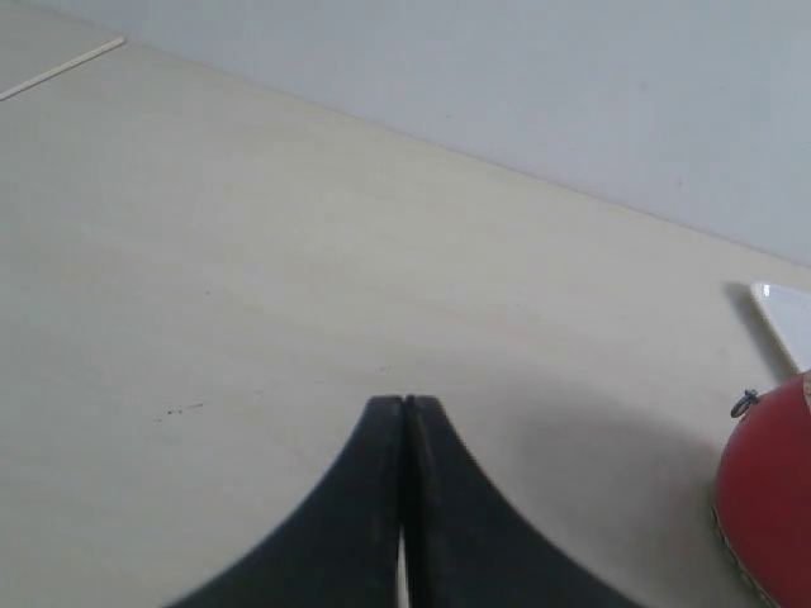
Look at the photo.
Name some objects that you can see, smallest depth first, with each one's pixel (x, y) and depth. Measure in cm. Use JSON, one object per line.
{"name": "red round object", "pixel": [763, 498], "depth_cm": 31.7}
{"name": "white tray", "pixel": [786, 310], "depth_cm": 56.4}

